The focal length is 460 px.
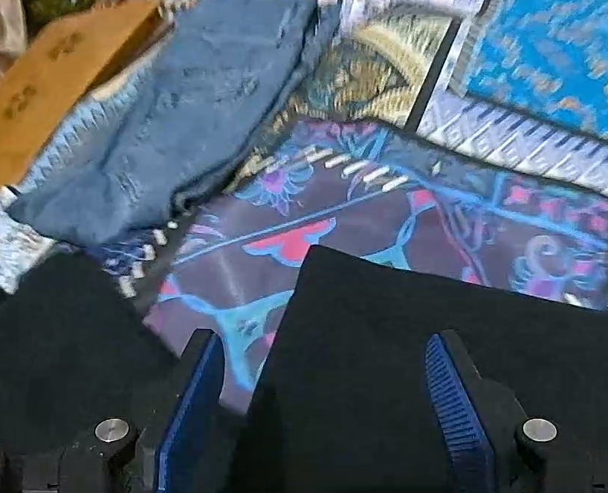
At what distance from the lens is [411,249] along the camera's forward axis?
208mm

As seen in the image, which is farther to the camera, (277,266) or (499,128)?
(499,128)

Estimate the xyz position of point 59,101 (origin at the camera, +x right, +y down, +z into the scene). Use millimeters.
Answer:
(-358, -207, 575)

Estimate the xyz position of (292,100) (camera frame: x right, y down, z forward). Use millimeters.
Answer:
(-9, -103, 312)

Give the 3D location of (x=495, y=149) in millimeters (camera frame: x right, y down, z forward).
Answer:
(110, -55, 243)

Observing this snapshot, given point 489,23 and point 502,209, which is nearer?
point 502,209

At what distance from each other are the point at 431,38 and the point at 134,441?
30.2 cm

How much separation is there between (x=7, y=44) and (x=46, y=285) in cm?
158.7

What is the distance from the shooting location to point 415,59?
277mm

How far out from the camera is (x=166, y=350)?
6.87 inches

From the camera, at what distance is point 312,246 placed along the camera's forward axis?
215mm

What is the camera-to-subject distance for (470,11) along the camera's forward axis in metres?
0.347

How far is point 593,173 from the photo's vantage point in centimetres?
22.4

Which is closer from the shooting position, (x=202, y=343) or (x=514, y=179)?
(x=202, y=343)

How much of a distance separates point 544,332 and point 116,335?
0.577 ft

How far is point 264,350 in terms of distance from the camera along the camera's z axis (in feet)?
0.636

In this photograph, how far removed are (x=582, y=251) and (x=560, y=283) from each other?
2.3 centimetres

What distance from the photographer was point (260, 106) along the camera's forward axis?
32.9 cm

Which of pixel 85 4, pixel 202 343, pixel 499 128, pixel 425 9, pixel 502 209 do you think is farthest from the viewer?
pixel 85 4

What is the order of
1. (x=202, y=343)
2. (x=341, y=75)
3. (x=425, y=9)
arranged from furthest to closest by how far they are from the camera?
(x=425, y=9), (x=341, y=75), (x=202, y=343)

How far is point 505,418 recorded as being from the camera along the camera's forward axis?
0.251ft

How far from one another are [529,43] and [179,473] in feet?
1.096

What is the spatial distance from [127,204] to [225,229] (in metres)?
0.168
